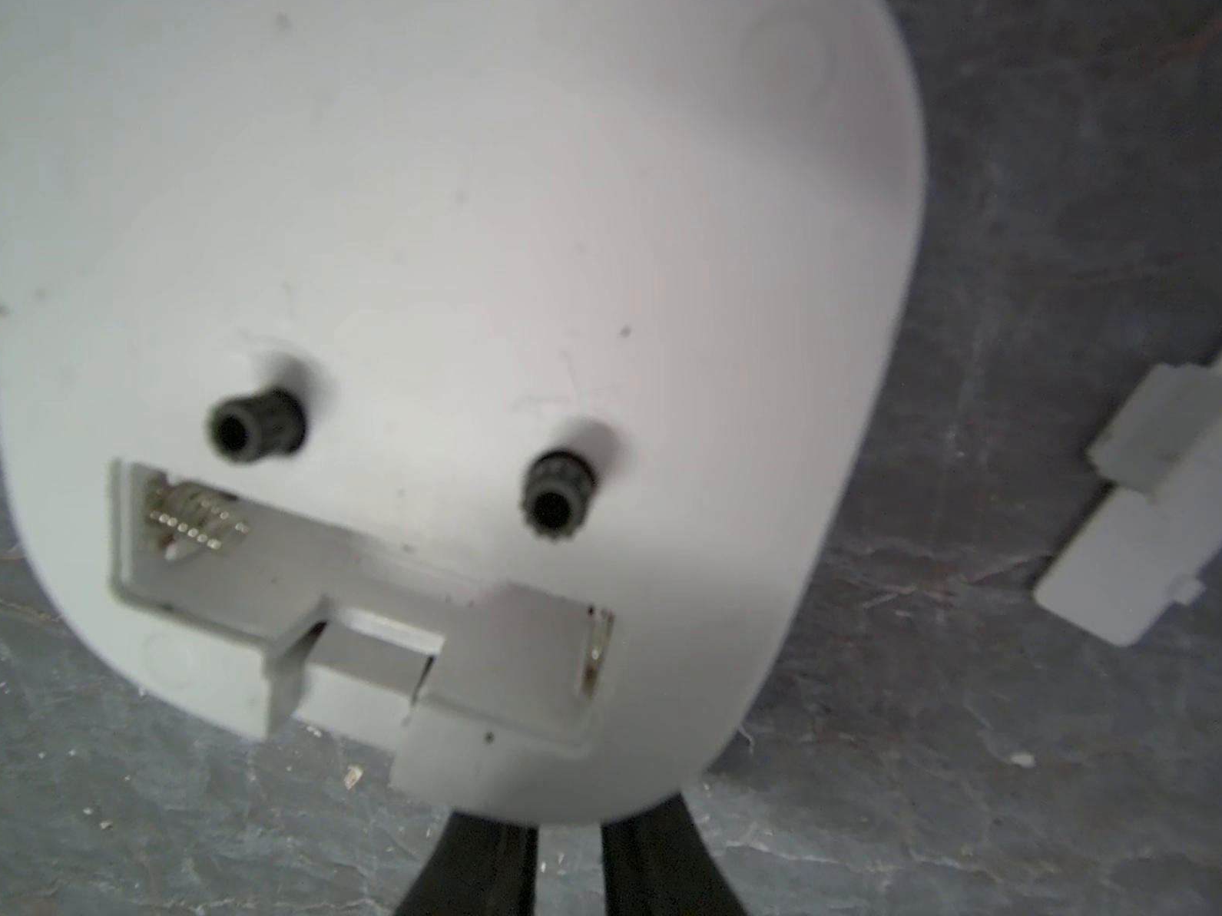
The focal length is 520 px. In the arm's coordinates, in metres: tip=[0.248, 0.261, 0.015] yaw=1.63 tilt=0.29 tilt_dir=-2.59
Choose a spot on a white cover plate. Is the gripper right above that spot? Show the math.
White cover plate: pixel (1152, 520)
Where the gripper would land: (577, 709)
Error right in the image ≈ 0.087 m
Error up in the image ≈ 0.043 m
Image right, in the arm's axes = (cos(yaw), sin(yaw)) = (cos(1.63), sin(1.63)) = (-0.059, 0.998)
Image up, in the arm's axes = (-sin(yaw), cos(yaw)) = (-0.998, -0.059)
Move = error right × image right + error up × image up = 0.087 × (-0.059, 0.998) + 0.043 × (-0.998, -0.059) = (-0.048, 0.084) m
Goal = tip + move = (0.248, 0.261) + (-0.048, 0.084) = (0.200, 0.345) m
Length of the move = √((-0.048)² + 0.084²) = 0.097 m
Lined up (within 0.02 m)? 0.097 ≥ 0.02, so no
